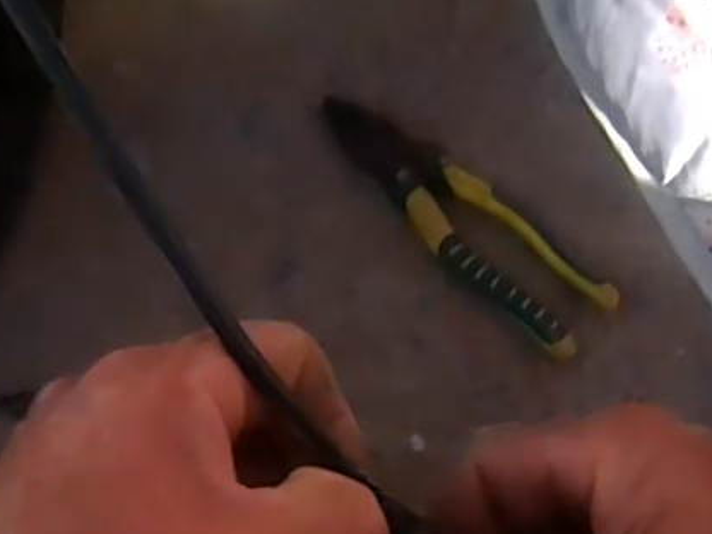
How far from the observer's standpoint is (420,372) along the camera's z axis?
0.530 metres

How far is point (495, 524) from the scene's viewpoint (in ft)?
0.875

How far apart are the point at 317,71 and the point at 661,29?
0.378 meters

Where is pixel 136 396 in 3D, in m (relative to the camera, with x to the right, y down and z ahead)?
(-0.047, 0.028, 0.218)

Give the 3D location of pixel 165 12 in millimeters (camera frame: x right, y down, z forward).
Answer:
(-110, -149, 598)

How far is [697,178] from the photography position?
0.233 m

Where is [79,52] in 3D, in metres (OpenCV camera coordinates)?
(-0.156, -0.122, 0.587)

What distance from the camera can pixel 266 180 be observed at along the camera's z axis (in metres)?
0.568

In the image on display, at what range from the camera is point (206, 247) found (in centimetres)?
55.6

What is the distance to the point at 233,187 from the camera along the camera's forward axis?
1.865 ft

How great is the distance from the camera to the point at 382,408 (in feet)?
1.727

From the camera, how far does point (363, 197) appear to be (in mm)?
559

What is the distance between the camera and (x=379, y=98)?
1.916 feet
